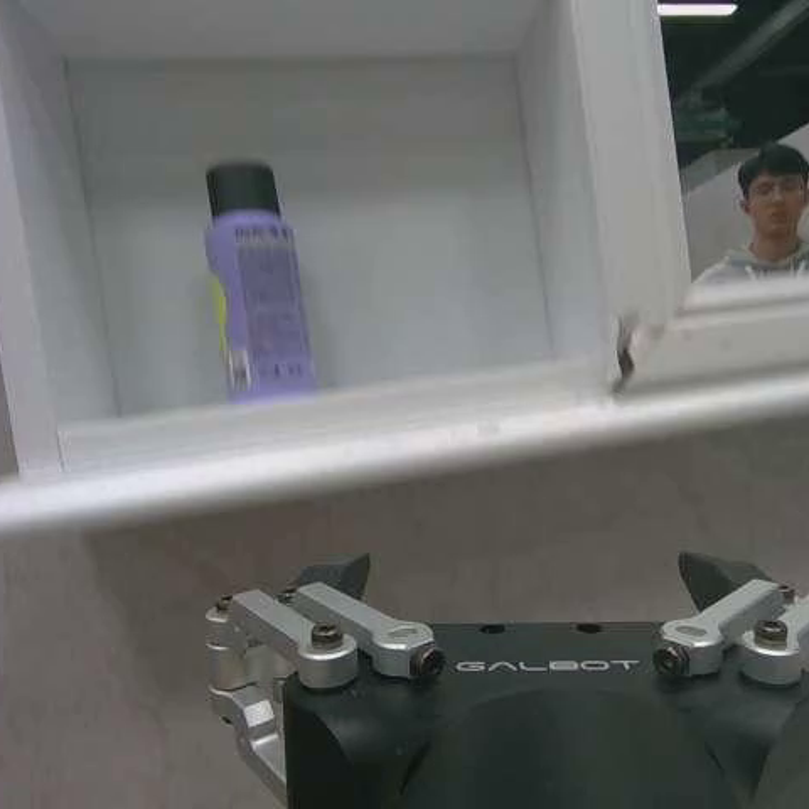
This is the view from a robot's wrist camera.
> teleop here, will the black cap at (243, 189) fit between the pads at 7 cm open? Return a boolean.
true
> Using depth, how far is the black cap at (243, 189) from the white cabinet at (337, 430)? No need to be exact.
13 cm
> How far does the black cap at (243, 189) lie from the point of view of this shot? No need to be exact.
33 cm
